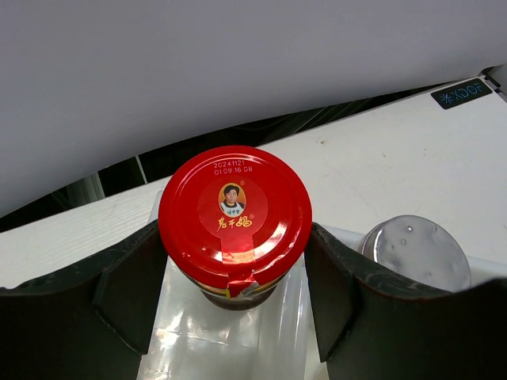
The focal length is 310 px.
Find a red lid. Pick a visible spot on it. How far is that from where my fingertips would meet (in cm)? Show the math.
Where the fingertips would meet: pixel (236, 228), depth ≈ 14.9 cm
Red lid: pixel (234, 211), depth ≈ 12.1 cm
Ahead = object depth − fingertip depth = 12.1 − 14.9 = -2.8 cm
Right of the fingertips ≈ 0.0 cm
Down from the fingertips ≈ -0.9 cm
Distance = √(ahead² + right² + down²) = √((-2.8)² + 0.0² + (-0.9)²) = 2.9 cm
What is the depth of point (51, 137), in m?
0.279
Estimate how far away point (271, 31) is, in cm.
28.0
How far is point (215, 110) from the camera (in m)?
0.356
